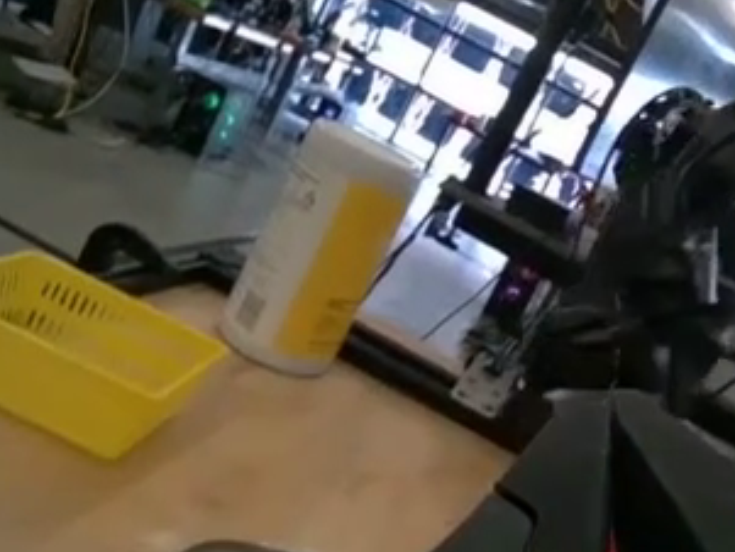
Out of pixel column 306, row 35 and pixel column 535, row 487, closest to the camera is pixel column 535, row 487.
The distance from the camera to pixel column 150, row 521 is 0.47 meters.
The distance separating pixel column 150, row 521 and pixel column 306, row 35 is roughly 5.01 meters.
Of pixel column 76, row 245 and pixel column 318, row 15, the camera is closer to pixel column 76, row 245.
Of pixel column 416, row 374 and pixel column 135, row 47, the more remote from the camera is pixel column 135, row 47.
